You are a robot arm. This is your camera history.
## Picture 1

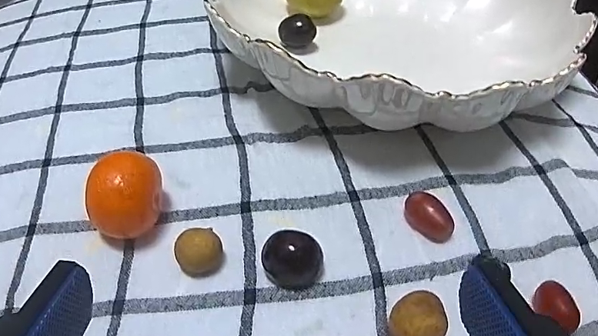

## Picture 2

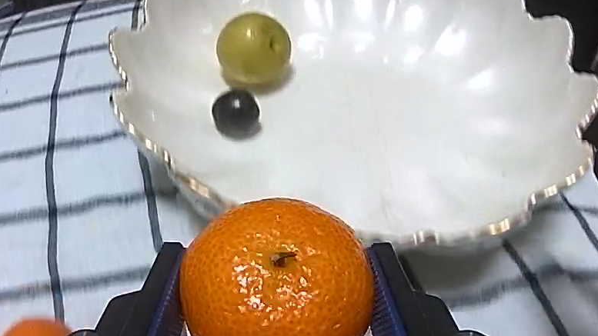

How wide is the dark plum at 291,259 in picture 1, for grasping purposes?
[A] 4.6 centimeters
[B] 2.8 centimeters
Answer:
B
